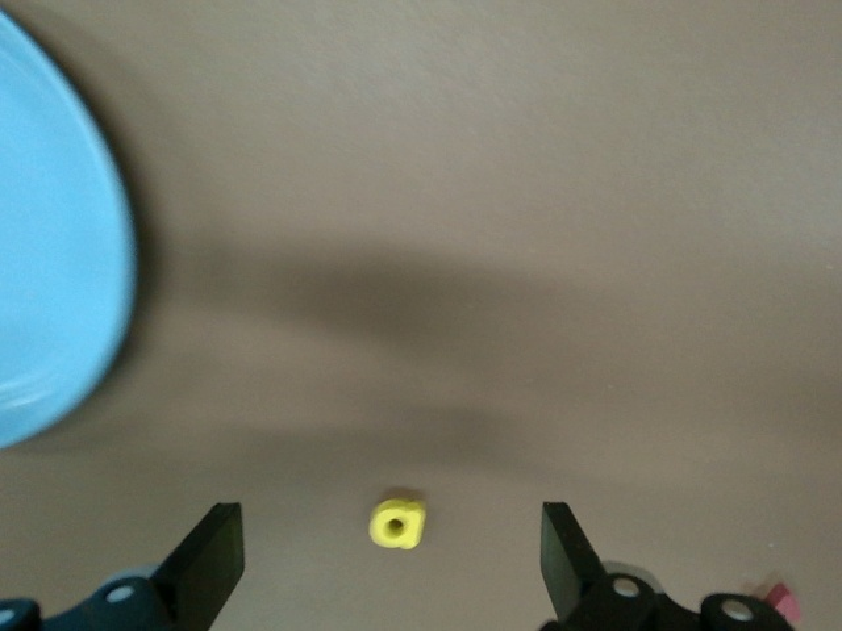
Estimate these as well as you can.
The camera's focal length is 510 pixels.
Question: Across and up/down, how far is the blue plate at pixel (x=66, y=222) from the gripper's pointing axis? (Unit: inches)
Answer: Left by 5.4 inches and up by 3.9 inches.

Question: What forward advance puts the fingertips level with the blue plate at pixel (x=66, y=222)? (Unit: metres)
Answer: 0.053 metres.

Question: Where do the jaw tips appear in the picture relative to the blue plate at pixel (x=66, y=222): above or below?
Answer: Below.

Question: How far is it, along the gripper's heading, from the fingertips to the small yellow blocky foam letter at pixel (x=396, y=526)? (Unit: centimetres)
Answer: 9.9 centimetres.

